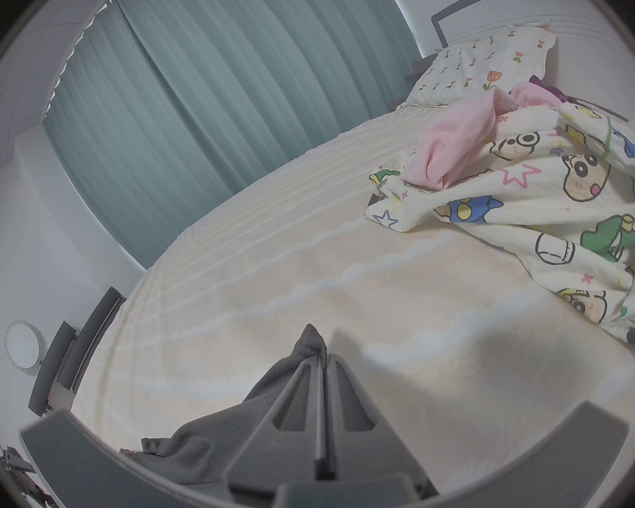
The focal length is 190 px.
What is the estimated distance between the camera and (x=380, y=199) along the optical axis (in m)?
0.20

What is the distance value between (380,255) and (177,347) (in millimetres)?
280

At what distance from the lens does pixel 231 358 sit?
15.1 cm

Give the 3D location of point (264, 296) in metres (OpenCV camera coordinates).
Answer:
(-0.058, 0.046, 0.197)

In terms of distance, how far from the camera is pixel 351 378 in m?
0.07

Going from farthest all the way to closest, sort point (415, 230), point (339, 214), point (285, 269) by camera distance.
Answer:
point (339, 214) → point (285, 269) → point (415, 230)

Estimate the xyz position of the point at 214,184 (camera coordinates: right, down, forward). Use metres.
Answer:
(-0.811, -0.547, 1.331)

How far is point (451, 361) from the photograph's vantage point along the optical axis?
0.08 metres

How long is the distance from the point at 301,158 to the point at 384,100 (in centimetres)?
82.3

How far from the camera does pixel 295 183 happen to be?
49.8cm

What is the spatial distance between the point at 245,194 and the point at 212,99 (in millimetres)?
856

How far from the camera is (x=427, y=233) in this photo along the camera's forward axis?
0.496 ft

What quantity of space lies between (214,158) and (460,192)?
1.54 m

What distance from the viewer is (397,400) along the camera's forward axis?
0.08 m

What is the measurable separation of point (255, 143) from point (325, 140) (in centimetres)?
48.5

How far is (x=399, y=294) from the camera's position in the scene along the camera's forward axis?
0.408ft

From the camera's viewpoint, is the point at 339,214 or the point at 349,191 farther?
the point at 349,191

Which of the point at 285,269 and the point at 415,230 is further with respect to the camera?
the point at 285,269

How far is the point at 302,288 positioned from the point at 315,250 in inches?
2.11

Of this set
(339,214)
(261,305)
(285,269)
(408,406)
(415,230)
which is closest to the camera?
(408,406)

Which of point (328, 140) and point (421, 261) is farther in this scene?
point (328, 140)

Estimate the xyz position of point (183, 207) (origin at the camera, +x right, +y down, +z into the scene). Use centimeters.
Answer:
(-117.8, -41.3, 143.1)

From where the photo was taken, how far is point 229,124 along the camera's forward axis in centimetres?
107.5
